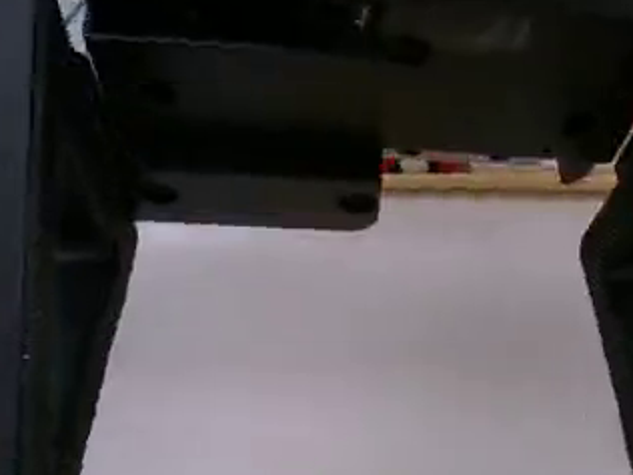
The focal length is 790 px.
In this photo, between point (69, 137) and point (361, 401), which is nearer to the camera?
point (69, 137)

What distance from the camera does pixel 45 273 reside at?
0.11 meters

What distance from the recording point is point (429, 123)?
0.486ft

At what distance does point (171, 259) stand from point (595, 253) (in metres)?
0.33

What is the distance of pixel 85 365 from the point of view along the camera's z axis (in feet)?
0.44

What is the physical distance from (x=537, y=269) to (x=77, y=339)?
0.30 metres

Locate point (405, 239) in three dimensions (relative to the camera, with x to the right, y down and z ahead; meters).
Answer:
(0.050, 0.001, 0.435)

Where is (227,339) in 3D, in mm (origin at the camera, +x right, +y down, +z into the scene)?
(-44, 52, 406)

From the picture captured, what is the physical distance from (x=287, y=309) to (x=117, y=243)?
0.26 meters

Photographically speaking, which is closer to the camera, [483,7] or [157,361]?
[483,7]

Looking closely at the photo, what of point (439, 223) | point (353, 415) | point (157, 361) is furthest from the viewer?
point (439, 223)

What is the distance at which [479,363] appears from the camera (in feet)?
1.19

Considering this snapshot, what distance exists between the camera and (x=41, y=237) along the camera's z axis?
0.362 ft

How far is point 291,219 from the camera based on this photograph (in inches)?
6.62

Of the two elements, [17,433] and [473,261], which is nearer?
[17,433]

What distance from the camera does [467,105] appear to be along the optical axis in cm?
14.2

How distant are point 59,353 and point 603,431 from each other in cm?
26.3

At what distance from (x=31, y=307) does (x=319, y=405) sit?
269 millimetres

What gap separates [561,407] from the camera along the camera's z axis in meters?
0.34

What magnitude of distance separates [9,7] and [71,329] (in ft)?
0.17

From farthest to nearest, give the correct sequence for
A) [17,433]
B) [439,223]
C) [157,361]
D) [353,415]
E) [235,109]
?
[439,223] → [157,361] → [353,415] → [235,109] → [17,433]

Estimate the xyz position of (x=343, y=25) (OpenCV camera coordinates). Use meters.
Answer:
(0.005, -0.036, 0.137)

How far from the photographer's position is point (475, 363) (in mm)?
362
